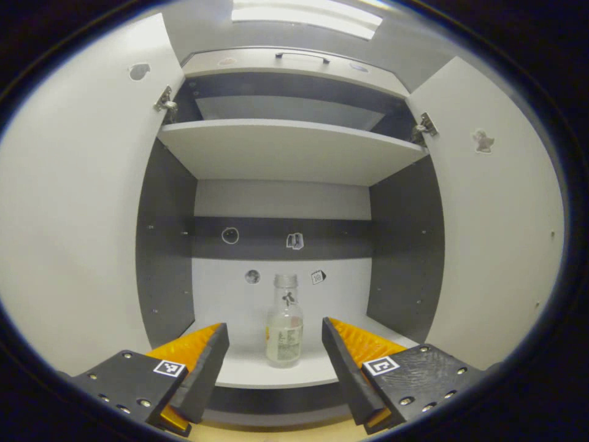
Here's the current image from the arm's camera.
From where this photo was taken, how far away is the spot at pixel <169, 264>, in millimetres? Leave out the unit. 324
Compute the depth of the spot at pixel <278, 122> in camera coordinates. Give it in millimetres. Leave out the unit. 273
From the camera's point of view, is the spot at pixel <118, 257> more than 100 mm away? yes
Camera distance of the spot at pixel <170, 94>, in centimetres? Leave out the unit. 21.5
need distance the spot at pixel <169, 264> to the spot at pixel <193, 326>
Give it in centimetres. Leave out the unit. 23.8
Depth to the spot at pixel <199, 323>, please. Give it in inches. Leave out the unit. 17.0
